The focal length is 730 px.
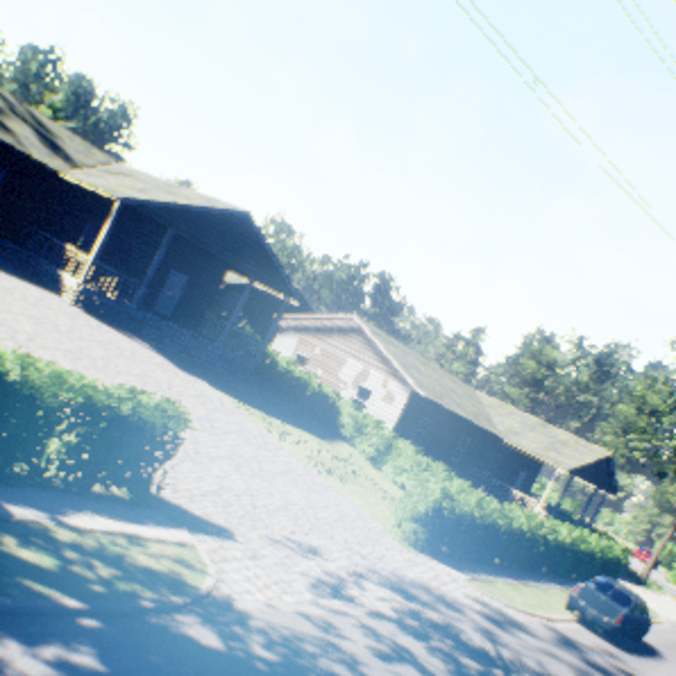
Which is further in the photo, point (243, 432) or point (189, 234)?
point (189, 234)

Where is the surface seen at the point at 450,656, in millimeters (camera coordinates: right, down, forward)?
(2099, 5982, 12943)

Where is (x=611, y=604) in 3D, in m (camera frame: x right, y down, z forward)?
(8.56, 8.40, 21.82)

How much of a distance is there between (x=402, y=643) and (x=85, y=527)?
19.3 ft

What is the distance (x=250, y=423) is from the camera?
1000 inches

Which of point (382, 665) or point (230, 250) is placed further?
point (230, 250)

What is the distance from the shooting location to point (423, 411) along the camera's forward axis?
3815 cm

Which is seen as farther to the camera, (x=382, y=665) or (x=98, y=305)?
(x=98, y=305)

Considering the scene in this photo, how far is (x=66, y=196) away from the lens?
103 feet

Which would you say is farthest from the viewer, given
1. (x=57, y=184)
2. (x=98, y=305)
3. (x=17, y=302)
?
(x=57, y=184)

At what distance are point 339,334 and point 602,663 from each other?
24.8 metres

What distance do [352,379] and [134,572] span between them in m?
29.6

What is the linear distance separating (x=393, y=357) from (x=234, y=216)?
11.3 m

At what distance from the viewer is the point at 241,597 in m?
10.9

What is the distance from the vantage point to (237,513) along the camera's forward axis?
607 inches

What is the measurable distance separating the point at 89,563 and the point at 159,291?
2769 cm

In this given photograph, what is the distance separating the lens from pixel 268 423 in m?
27.2

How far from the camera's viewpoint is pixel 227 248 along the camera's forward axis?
31.7 meters

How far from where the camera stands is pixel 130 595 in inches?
352

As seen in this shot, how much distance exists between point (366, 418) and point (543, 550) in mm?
10286

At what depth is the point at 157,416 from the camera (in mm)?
12607

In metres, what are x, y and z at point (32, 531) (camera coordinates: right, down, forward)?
(-4.04, 2.61, 9.43)

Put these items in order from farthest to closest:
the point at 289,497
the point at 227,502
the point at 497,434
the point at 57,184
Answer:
the point at 497,434
the point at 57,184
the point at 289,497
the point at 227,502
